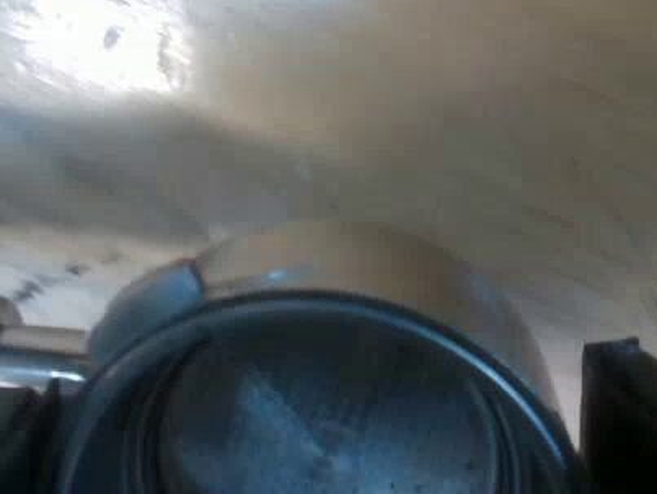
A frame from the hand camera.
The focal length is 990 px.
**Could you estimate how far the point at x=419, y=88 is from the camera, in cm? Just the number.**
16.5

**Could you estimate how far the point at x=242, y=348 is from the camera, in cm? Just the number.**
12.1

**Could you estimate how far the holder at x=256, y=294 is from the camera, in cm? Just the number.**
9.8

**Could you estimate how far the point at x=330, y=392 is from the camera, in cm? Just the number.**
12.2

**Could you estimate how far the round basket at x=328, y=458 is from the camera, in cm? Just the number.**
12.3

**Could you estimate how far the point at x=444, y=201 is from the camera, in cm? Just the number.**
17.3

